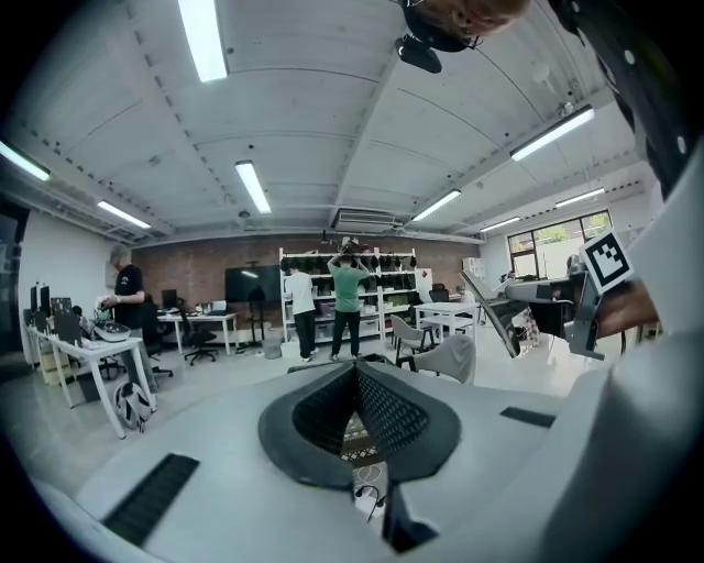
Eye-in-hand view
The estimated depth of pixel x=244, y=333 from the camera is 3.18 m.
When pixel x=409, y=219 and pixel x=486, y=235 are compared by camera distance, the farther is pixel x=486, y=235.
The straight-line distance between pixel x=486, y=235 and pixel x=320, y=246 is 5.57 m.
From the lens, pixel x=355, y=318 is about 2.46 m away.
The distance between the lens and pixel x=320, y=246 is 3.85 m.
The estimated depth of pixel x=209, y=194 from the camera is 2.11 m.
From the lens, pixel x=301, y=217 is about 3.64 m away.
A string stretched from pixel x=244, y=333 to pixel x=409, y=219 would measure 4.72 m.
